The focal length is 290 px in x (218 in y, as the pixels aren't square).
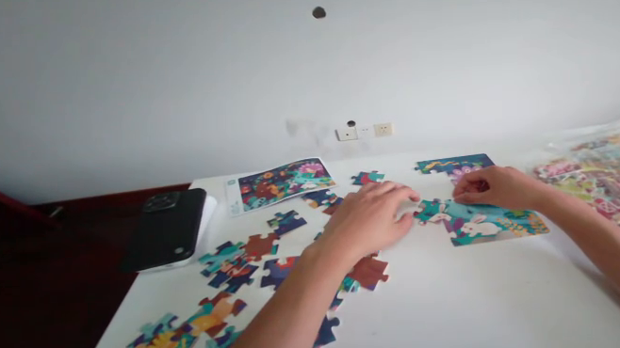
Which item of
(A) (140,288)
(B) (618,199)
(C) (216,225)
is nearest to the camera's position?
(B) (618,199)

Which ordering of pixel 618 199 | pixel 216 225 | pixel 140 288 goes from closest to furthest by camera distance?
pixel 618 199
pixel 140 288
pixel 216 225

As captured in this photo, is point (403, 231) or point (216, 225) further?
point (216, 225)

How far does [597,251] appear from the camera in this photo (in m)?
0.227

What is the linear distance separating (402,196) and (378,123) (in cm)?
108.9

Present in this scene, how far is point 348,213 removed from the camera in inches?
13.26

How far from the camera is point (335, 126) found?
4.676 ft

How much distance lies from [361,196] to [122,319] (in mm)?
328

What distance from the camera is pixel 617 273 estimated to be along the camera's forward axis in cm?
20.9

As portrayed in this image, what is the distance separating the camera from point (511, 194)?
312 millimetres

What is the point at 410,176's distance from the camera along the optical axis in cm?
145.7

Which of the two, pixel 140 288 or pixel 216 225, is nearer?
pixel 140 288

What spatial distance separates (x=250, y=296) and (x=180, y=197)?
9.42 inches

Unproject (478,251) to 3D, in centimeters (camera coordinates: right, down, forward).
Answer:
(20.7, 12.8, 32.0)

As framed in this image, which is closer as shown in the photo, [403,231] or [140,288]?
[403,231]

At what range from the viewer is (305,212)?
472mm

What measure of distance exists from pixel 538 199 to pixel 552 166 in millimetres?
148

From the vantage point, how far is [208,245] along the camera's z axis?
47.0 cm

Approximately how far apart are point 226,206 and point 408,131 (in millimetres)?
1059

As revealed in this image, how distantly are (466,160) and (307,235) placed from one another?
0.318m

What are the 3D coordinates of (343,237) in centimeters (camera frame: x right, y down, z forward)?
(3.6, 8.9, 30.6)

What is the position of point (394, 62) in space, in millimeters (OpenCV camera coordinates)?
(358, -630, 1210)

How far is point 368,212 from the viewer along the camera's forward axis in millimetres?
327
